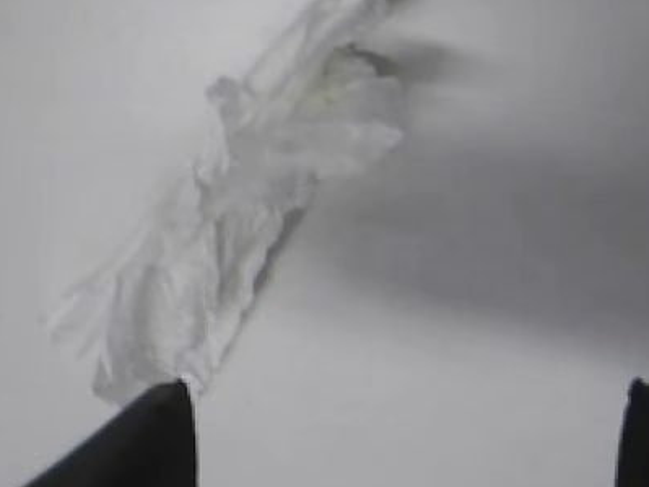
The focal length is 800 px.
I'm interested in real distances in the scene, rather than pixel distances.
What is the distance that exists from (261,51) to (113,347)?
0.07 meters

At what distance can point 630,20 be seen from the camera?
15.1 cm

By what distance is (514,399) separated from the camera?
17.2 centimetres

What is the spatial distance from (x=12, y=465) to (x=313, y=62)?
4.59 inches

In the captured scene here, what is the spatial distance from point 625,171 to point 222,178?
81 mm

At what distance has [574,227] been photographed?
16.2cm

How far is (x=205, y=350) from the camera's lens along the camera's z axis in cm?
17.5

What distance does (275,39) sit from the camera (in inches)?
6.27

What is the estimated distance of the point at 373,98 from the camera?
154mm

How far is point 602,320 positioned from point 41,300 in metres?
0.12

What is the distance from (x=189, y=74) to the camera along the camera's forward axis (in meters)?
0.17

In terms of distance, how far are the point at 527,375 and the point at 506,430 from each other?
0.01 metres

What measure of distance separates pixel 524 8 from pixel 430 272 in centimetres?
5.6

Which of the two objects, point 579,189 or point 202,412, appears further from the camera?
point 202,412

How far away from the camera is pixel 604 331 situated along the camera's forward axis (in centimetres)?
16.5

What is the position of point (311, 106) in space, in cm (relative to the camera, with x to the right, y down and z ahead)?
(-0.2, -2.6, 15.4)

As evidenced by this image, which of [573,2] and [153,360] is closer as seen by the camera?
[573,2]

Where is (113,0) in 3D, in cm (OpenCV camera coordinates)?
(-4.3, -4.9, 16.7)

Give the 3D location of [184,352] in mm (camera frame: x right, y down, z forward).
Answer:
(-30, 23, 173)

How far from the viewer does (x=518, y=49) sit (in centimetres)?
15.5
